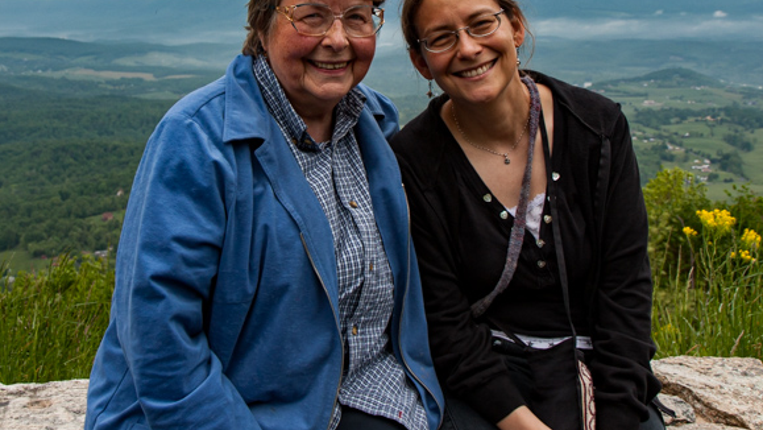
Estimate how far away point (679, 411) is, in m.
2.689
